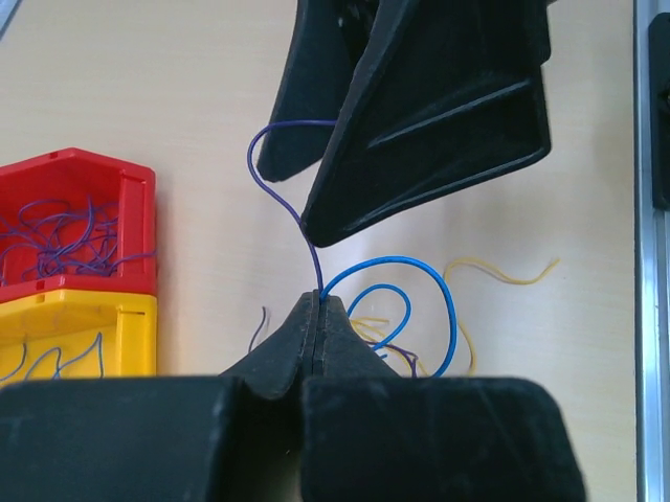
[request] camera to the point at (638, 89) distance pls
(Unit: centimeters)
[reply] 36.1 centimeters
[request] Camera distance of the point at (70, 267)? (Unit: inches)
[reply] 14.8 inches
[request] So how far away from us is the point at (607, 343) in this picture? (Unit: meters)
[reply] 0.305 meters
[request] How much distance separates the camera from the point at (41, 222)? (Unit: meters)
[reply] 0.390 meters
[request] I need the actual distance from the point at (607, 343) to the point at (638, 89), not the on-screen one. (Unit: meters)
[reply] 0.231 meters
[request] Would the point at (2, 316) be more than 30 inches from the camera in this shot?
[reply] no
